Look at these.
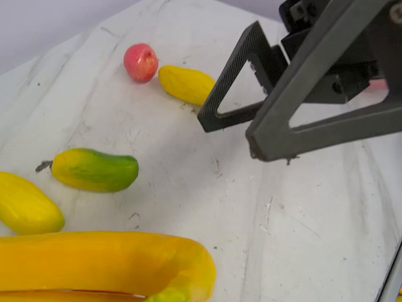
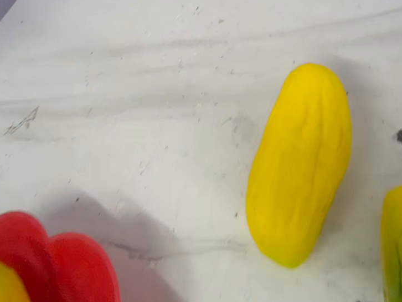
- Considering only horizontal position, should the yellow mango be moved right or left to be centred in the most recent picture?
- Left
